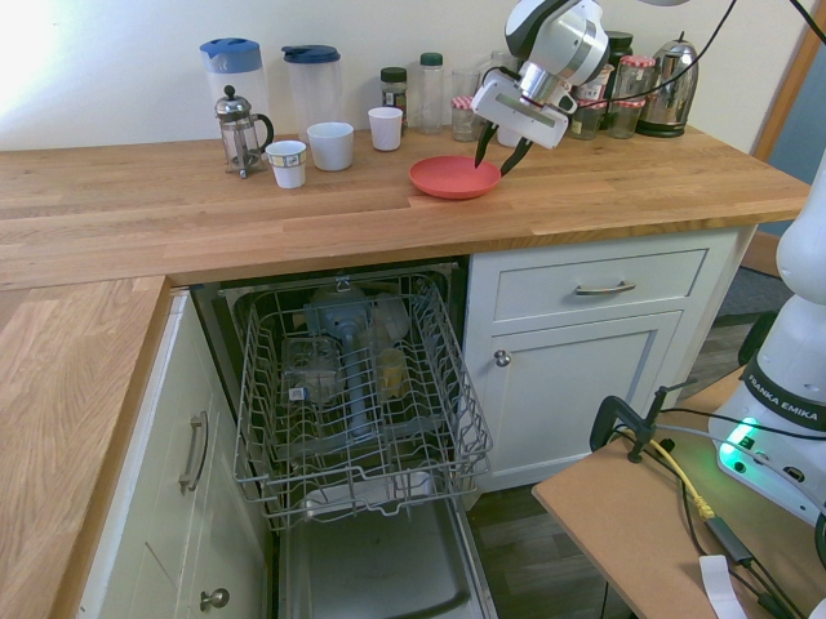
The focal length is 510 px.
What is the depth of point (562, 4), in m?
0.747
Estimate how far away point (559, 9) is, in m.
0.757
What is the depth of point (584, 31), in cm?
82.0
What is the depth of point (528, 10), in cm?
79.8
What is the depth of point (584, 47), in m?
0.825
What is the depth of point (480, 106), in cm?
98.1
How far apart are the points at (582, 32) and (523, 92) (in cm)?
16.9
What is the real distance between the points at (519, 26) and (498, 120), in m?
0.207
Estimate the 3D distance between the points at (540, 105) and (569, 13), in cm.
18.4
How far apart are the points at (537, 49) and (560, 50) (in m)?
0.038
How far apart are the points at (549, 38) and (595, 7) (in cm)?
13.7
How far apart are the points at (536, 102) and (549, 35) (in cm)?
17.1
